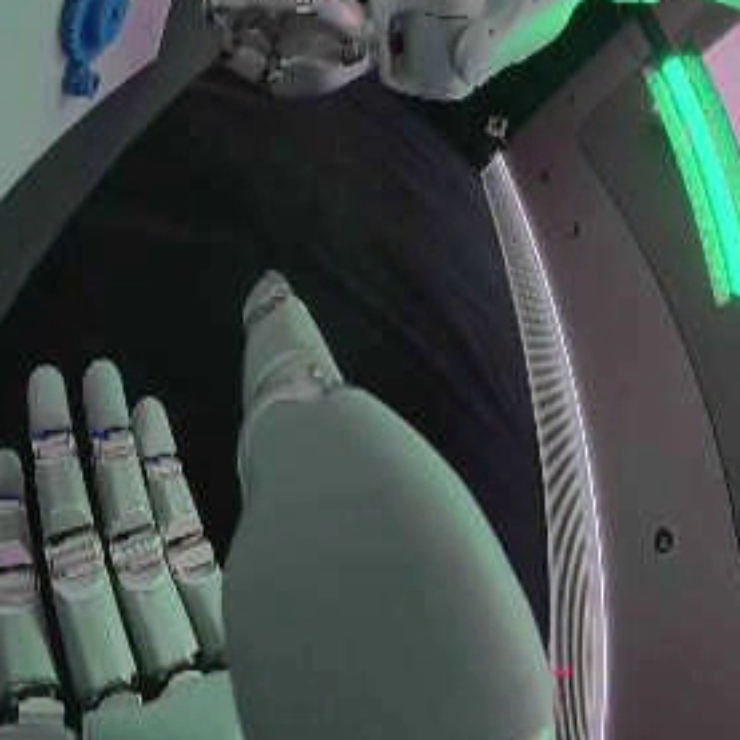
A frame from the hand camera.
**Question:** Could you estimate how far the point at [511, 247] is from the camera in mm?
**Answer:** 2153 mm

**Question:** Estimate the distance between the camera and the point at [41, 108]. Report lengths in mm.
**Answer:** 147 mm

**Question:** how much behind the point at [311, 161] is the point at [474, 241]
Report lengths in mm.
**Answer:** 683 mm

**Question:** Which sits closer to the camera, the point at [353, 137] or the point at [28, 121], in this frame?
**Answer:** The point at [28, 121]

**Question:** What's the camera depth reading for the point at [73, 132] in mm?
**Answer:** 211 mm

